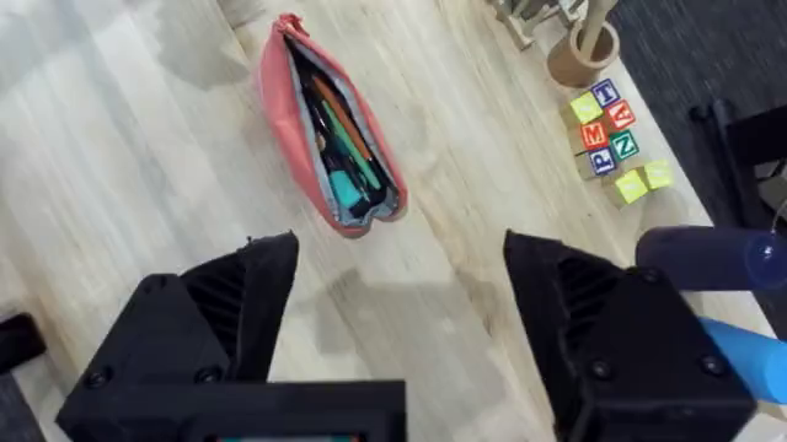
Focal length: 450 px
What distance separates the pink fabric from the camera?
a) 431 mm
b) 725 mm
a
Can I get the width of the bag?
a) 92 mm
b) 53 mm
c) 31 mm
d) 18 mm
a
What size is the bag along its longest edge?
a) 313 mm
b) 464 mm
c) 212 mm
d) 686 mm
c
